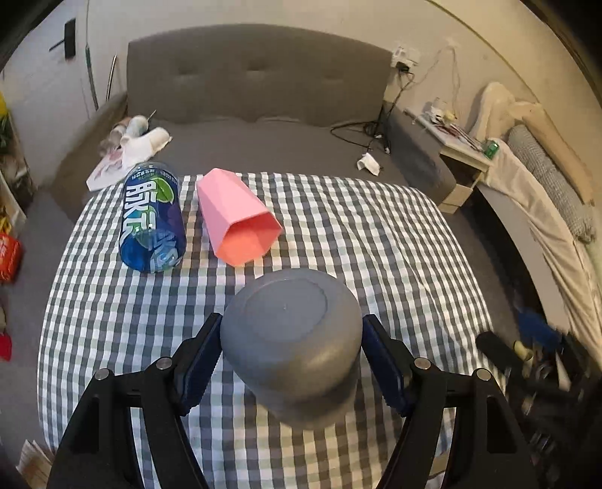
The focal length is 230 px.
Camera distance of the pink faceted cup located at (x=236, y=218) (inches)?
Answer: The pink faceted cup located at (x=236, y=218) is at a depth of 7.3 in.
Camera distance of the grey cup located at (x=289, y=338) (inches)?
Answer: The grey cup located at (x=289, y=338) is at a depth of 3.3 in.
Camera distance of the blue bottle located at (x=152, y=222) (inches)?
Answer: The blue bottle located at (x=152, y=222) is at a depth of 6.5 in.
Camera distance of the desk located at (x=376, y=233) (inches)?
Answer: The desk located at (x=376, y=233) is at a depth of 11.2 in.
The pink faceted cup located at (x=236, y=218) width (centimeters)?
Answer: The pink faceted cup located at (x=236, y=218) measures 5.8 cm across.
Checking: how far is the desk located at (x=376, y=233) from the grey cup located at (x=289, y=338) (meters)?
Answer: The straight-line distance between the desk located at (x=376, y=233) and the grey cup located at (x=289, y=338) is 0.235 m.
